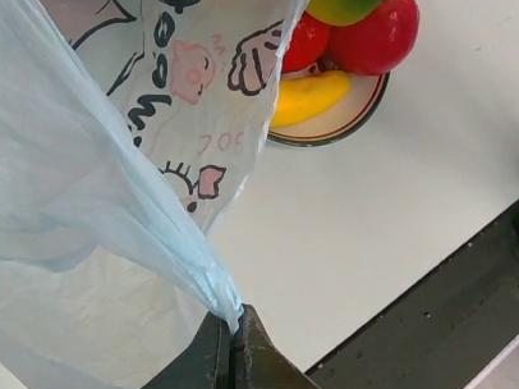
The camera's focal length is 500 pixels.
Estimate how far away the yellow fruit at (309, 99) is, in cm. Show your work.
Physical span ≈ 3.2 cm
Edge pixels: (305, 77), (313, 116)
Span in pixels = √((313 − 305)² + (116 − 77)²) = 40 px
Distance from the camera = focal length × physical span ÷ span in pixels = 500 × 3.2 ÷ 40 = 40.0 cm
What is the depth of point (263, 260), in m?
0.43
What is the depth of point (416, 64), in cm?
49.5
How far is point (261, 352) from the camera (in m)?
0.10
